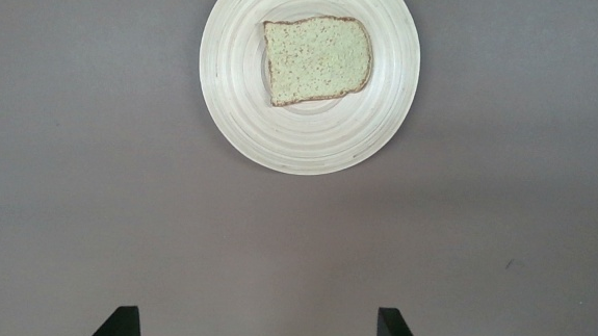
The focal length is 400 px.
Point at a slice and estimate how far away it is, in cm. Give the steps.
Location: (318, 55)
Edge pixels: (268, 64), (372, 53)
Size in pixels = √((372 − 268)² + (64 − 53)²) = 105 px
True size ≈ 14.2 cm
Distance from the camera = focal length × true size / size in pixels = 400 × 14.2 / 105 = 54.1 cm
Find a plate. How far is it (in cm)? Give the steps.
Location: (318, 137)
Edge pixels: (200, 61), (419, 61)
Size in pixels = 419 − 200 = 219 px
True size ≈ 29.9 cm
Distance from the camera = focal length × true size / size in pixels = 400 × 29.9 / 219 = 54.6 cm
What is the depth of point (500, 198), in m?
0.617
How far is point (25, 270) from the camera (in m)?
0.688
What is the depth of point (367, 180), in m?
0.625
